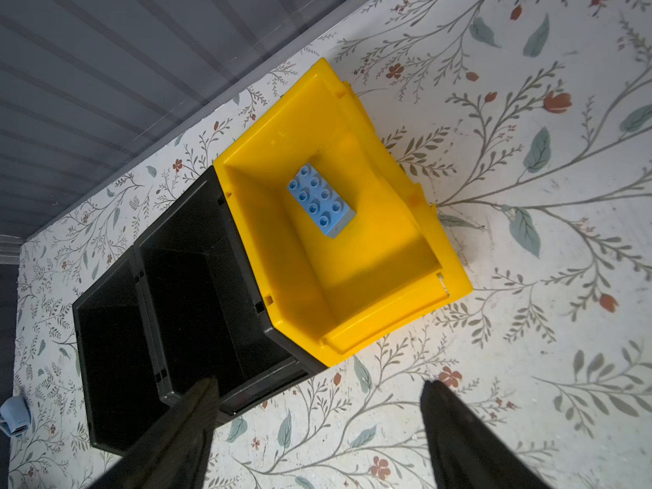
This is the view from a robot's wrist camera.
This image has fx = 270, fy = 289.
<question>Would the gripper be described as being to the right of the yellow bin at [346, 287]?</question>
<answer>Nope</answer>
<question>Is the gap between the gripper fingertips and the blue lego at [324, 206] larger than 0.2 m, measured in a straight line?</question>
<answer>Nope</answer>
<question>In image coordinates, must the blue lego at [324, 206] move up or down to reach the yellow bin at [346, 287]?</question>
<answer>down</answer>
